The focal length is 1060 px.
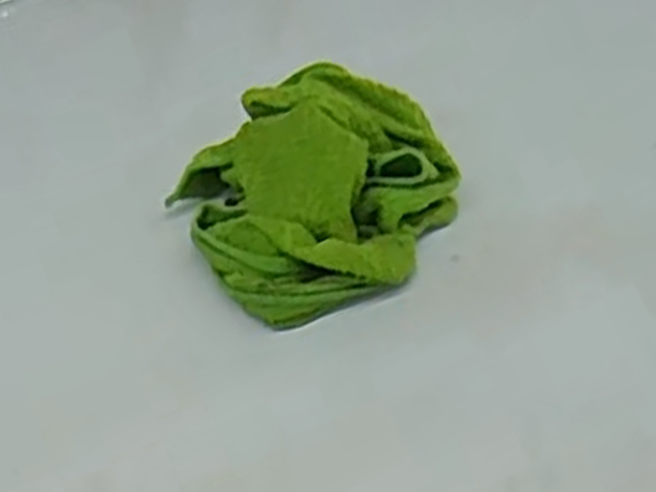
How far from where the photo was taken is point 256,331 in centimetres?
42.1

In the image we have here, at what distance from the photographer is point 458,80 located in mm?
513

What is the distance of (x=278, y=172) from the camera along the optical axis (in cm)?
43.2

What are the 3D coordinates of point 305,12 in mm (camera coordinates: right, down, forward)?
(-12, -124, 572)

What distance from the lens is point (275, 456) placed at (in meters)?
0.385

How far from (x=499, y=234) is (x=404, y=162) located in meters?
0.053

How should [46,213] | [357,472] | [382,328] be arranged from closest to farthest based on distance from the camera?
[357,472] → [382,328] → [46,213]

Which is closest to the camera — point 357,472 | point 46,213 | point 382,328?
point 357,472

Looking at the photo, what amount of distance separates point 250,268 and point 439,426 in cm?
9.6

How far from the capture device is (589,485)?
0.372 meters

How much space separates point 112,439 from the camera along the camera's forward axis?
1.308 ft

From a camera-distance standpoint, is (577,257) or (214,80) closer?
(577,257)

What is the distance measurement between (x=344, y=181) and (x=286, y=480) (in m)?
0.122

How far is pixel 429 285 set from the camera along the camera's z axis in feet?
1.418

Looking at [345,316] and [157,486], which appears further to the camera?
[345,316]

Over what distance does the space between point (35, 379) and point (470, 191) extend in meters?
0.201

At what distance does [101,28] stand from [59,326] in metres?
0.206

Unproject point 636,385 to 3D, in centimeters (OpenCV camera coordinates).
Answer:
(11.5, 5.2, 39.6)

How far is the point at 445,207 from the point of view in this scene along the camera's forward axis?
1.489ft

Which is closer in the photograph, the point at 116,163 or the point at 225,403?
the point at 225,403

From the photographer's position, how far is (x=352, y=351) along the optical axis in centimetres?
41.2

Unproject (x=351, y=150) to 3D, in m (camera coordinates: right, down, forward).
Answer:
(0.009, -0.039, 0.432)

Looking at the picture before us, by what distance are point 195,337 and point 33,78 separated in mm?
215
